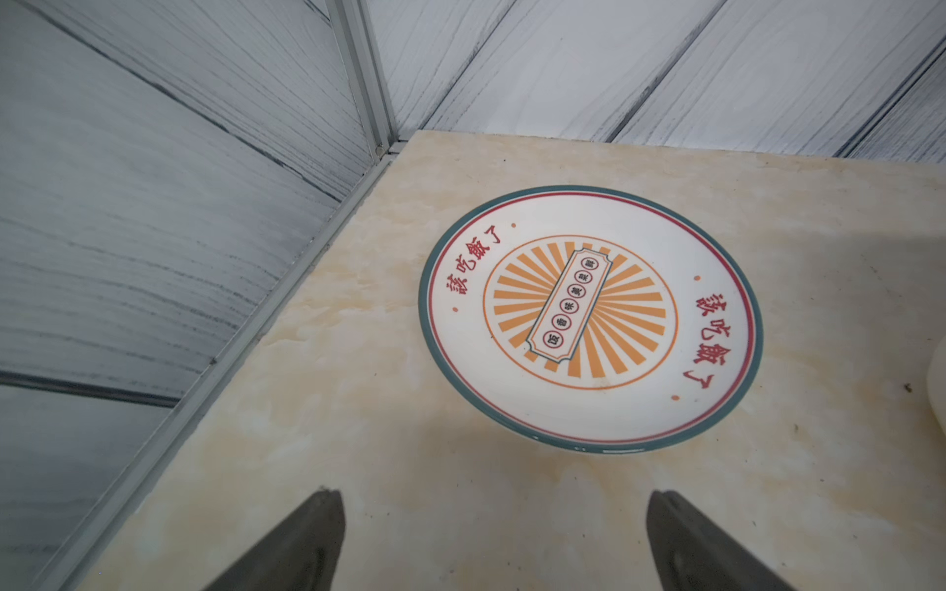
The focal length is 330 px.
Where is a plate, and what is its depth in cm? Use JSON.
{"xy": [592, 321], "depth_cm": 19.8}
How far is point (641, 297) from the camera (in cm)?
20.6
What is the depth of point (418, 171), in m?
0.308
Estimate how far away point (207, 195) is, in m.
0.240
